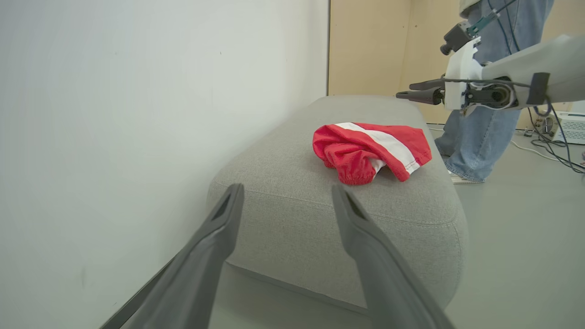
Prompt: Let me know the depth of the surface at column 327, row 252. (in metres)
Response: approximately 0.444 m

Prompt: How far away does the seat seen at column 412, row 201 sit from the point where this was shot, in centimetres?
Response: approximately 41.1 cm

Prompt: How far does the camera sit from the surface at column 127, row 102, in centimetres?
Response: approximately 52.0 cm

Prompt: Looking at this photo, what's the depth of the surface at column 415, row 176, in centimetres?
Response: approximately 46.6 cm

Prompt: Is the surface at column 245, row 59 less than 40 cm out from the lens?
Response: no

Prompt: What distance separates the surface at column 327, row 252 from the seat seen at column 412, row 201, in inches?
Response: approximately 7.4 in

